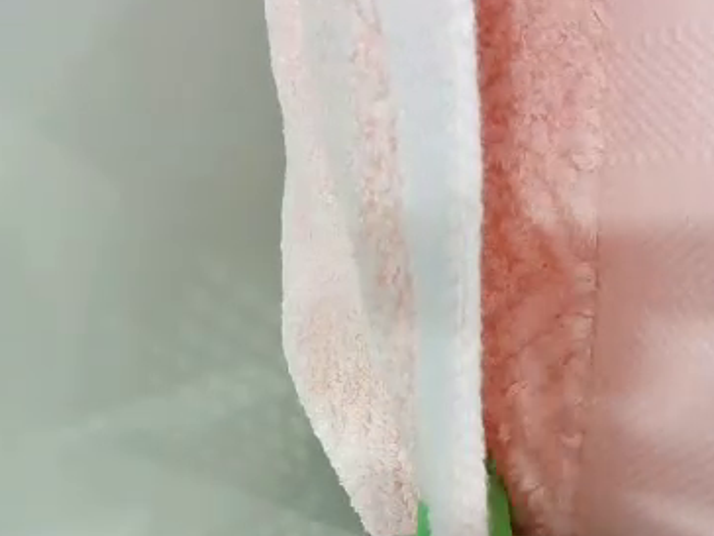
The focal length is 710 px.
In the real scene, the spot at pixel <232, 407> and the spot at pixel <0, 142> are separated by 9.7 inches, point to point.
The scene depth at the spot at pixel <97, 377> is 18.6 inches.
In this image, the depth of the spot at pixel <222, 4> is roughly 17.7 inches.
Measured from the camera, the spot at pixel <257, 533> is 20.3 inches away.
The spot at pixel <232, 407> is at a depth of 19.5 inches.
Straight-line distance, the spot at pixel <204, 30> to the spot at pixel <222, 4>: 0.8 inches.
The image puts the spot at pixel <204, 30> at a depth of 17.7 inches.
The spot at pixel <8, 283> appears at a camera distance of 17.7 inches.
